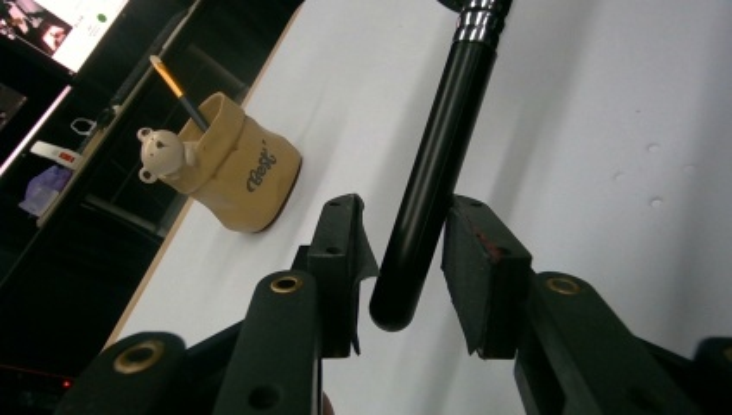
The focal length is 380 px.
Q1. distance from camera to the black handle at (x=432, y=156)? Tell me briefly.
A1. Roughly 9.4 centimetres from the viewpoint.

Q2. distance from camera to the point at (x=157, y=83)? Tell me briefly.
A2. Roughly 113.8 centimetres from the viewpoint.

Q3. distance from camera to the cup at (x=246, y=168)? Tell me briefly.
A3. Roughly 26.4 centimetres from the viewpoint.

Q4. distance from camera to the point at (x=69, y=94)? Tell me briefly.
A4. Roughly 138.8 centimetres from the viewpoint.

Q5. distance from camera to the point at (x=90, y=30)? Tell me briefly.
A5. Roughly 142.5 centimetres from the viewpoint.

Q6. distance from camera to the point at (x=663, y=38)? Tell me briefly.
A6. Roughly 15.2 centimetres from the viewpoint.

